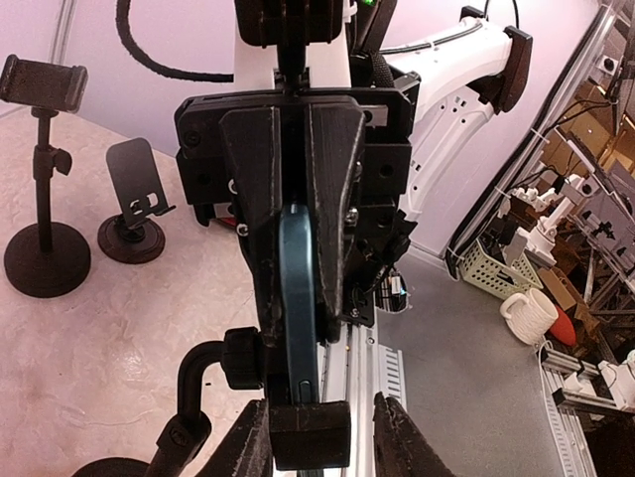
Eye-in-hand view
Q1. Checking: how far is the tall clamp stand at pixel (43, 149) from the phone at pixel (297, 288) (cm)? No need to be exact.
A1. About 31 cm

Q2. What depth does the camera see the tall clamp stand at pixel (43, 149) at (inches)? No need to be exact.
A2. About 10 in

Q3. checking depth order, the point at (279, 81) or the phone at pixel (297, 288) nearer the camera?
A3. The phone at pixel (297, 288)

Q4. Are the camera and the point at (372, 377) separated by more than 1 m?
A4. No

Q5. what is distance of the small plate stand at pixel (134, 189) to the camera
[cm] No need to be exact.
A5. About 37 cm

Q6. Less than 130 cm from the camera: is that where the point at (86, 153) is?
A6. Yes

